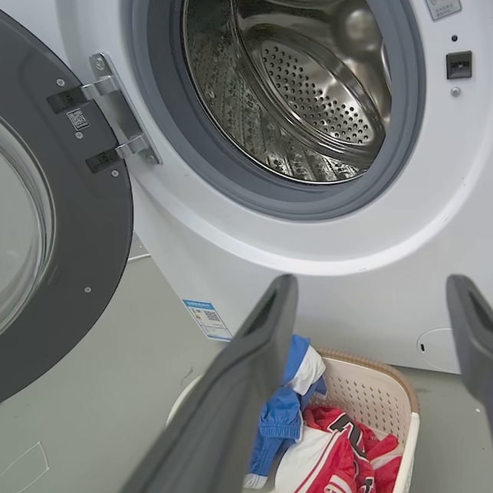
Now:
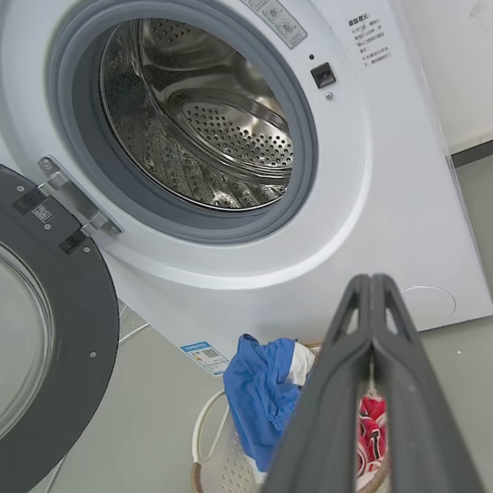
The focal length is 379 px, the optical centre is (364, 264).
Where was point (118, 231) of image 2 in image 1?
[155, 162]
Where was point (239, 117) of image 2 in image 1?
[317, 73]
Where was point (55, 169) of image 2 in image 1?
[107, 71]
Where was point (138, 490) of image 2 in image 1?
[95, 431]
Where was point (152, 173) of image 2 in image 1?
[210, 106]
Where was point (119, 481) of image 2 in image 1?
[79, 414]
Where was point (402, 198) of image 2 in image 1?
[489, 234]
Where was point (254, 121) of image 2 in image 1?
[333, 82]
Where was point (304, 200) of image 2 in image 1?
[378, 195]
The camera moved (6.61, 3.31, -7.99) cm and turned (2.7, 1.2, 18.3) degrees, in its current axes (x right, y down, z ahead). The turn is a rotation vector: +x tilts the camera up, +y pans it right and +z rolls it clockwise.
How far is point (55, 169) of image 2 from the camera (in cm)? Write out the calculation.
Same point in image 1: (107, 71)
Lens distortion: too large to triangulate
Depth by eye ≈ 52.7 cm
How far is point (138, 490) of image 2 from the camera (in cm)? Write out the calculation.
Same point in image 1: (95, 431)
Lens distortion: too large to triangulate
Depth by eye ≈ 74.0 cm
